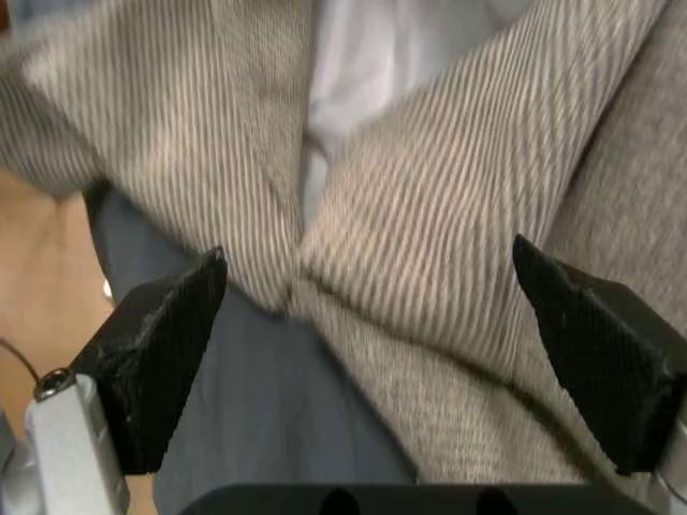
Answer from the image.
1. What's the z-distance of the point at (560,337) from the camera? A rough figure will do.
~10 cm
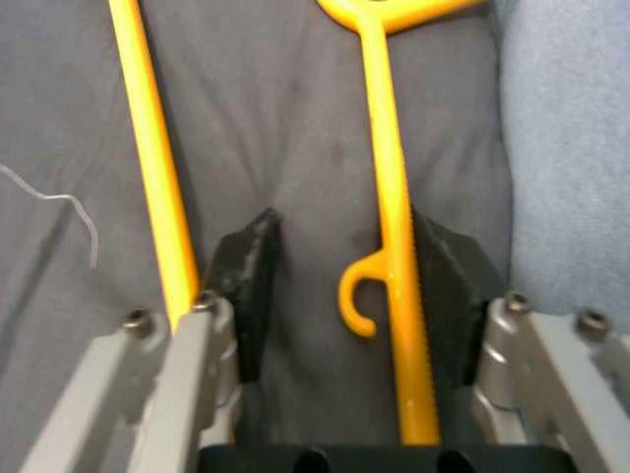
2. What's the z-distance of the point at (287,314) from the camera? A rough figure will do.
~14 cm
